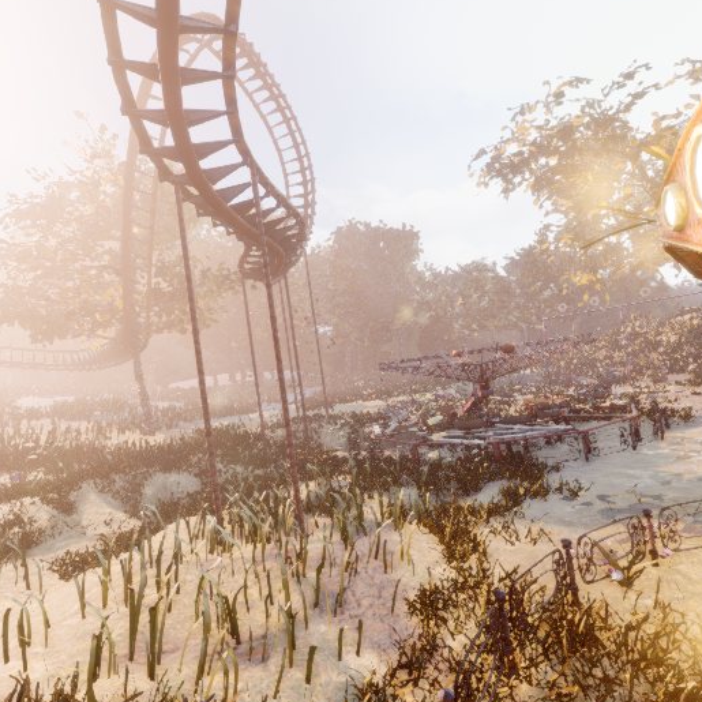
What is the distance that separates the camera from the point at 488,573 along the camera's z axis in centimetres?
855

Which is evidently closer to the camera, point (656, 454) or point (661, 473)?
point (661, 473)

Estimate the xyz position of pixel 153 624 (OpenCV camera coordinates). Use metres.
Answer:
(-2.55, 3.52, 5.46)

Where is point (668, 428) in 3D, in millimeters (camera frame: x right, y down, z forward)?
(12673, 3125, 18326)

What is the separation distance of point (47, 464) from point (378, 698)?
70.3 ft

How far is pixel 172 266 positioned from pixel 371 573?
2259 centimetres

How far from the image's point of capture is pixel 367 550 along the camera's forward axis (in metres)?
10.2

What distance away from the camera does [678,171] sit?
232 centimetres

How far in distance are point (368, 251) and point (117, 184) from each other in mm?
54193

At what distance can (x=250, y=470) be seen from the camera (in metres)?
19.8

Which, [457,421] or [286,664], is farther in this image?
[457,421]

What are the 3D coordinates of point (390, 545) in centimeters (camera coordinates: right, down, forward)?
(89, 458, 1032)

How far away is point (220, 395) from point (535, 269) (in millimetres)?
54445

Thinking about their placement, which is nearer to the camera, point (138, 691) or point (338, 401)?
point (138, 691)

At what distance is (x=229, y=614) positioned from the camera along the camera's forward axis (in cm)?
674

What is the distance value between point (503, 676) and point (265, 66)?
30.0 meters

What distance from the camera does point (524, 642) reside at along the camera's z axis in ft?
21.3

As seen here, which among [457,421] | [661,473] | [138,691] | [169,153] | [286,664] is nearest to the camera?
[138,691]

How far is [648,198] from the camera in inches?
2571

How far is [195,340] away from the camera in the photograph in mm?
11024

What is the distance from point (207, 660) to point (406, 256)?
77.9m

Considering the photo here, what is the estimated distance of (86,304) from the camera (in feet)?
84.6

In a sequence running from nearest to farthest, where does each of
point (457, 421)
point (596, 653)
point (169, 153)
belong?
1. point (596, 653)
2. point (169, 153)
3. point (457, 421)
